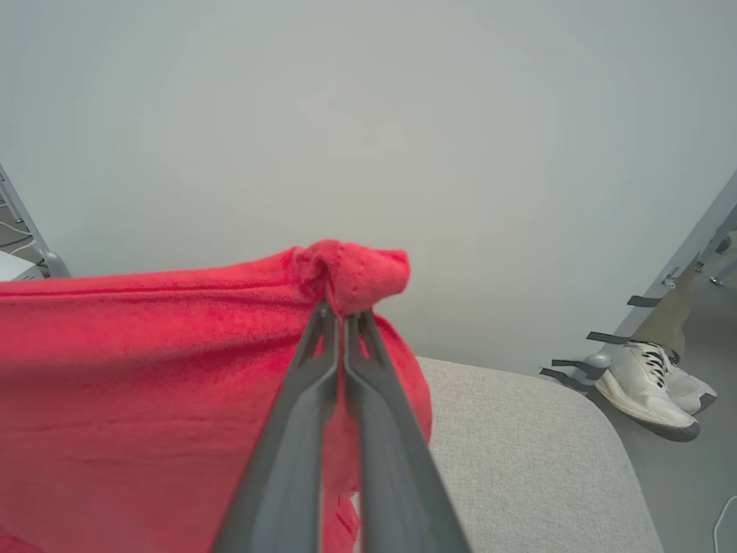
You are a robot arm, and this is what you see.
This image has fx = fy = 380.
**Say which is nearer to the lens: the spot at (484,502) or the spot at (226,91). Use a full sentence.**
Between the spot at (484,502) and the spot at (226,91), the one that comes first in depth is the spot at (484,502).

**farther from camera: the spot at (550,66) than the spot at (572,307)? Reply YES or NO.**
NO

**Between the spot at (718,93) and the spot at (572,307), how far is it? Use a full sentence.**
The spot at (572,307) and the spot at (718,93) are 13.2 inches apart.

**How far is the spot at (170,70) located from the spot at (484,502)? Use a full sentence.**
The spot at (170,70) and the spot at (484,502) are 25.2 inches apart.

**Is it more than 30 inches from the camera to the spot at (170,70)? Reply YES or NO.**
NO

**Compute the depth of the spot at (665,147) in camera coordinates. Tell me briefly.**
The spot at (665,147) is at a depth of 18.4 inches.

